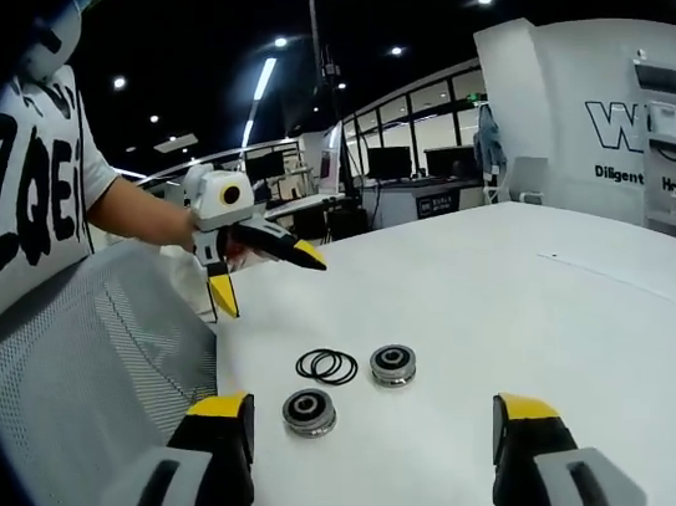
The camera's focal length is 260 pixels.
The distance from the camera to the point at [559, 98] minus the distance to the point at [530, 248] comes out to 84.7 centimeters.
The distance from the camera to the point at [482, 321] comes out to 26.6 centimeters.
In this image, the depth of the point at [284, 209] is roughly 80.8 centimeters.
The point at [450, 194] has a depth from the camera of 217.1 centimeters.
Taking depth into account, the point at [482, 321] and the point at [450, 194] are 216.5 centimeters apart.
A string stretched from the point at [228, 382] to the point at [559, 98] would measure 260.9 centimeters.
A straight line from the point at [530, 248] to the point at [284, 209] would be 68.6 centimeters long.
